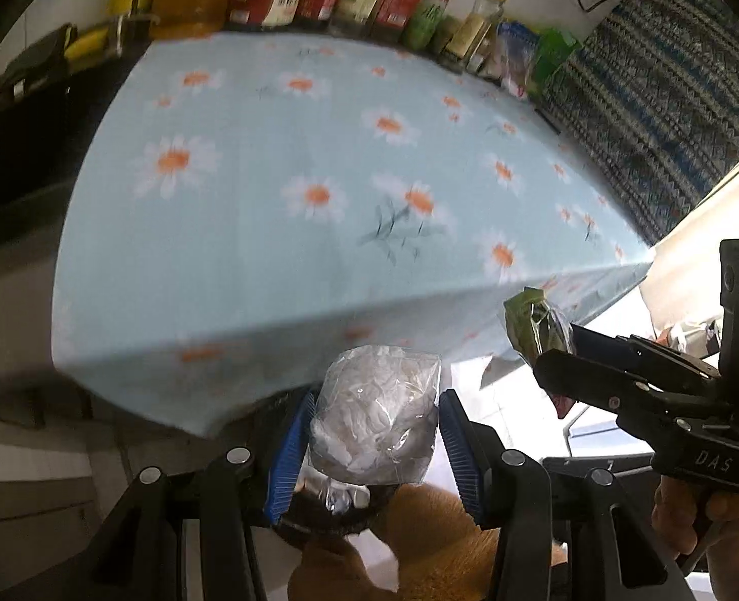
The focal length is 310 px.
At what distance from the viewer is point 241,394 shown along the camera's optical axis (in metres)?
0.306

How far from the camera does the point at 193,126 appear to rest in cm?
17.9

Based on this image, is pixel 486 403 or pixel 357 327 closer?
pixel 357 327

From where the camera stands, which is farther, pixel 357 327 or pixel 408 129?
pixel 408 129

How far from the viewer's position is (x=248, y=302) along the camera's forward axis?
0.142 meters

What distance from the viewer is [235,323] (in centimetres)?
13.6

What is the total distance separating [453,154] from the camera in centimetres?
26.8

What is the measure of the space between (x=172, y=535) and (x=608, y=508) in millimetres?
107

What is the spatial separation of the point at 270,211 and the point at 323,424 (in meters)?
0.123

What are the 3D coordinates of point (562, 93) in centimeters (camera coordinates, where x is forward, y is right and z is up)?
(56.5, 49.5, 55.4)

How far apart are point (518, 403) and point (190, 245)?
4.686 feet

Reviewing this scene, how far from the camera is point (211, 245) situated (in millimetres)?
147

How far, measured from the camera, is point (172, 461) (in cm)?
69.8

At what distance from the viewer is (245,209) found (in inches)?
6.44

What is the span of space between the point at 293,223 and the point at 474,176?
0.183 m

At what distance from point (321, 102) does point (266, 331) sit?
0.703ft

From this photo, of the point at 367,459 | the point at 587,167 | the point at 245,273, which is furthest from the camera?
the point at 587,167

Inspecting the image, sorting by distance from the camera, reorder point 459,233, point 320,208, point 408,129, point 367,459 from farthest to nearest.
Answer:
1. point 408,129
2. point 459,233
3. point 320,208
4. point 367,459

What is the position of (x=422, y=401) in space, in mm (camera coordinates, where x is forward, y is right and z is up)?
(106, 19, -36)

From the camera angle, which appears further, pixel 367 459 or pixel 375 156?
pixel 375 156

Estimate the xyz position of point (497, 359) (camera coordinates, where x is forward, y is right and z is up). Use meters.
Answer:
(0.895, 0.395, -0.180)

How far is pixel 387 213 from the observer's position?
0.652ft

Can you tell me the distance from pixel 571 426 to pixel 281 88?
1.702 metres
